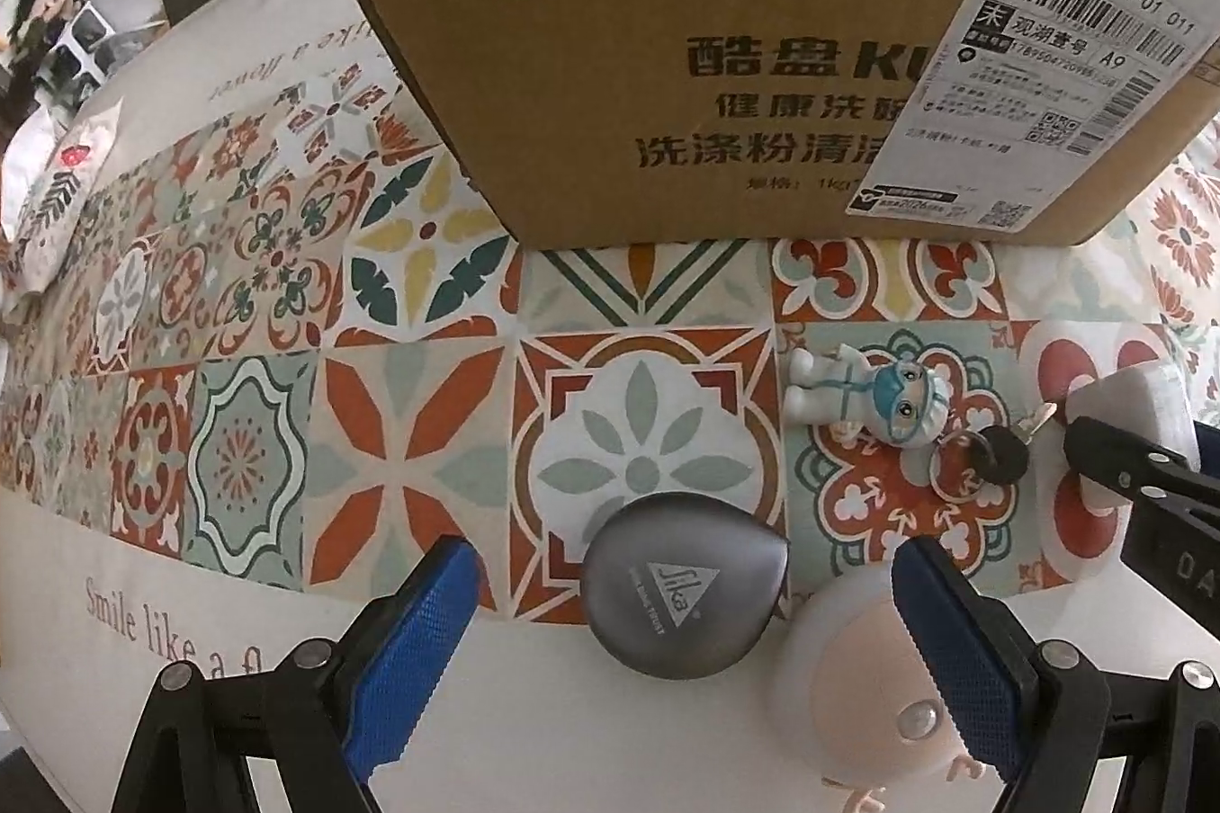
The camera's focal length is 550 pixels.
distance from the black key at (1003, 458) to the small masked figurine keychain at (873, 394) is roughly 2 in
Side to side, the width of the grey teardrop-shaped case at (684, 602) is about 2 in.
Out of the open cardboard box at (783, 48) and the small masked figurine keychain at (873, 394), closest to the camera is the open cardboard box.
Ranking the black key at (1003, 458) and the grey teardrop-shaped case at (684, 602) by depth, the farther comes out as the black key.
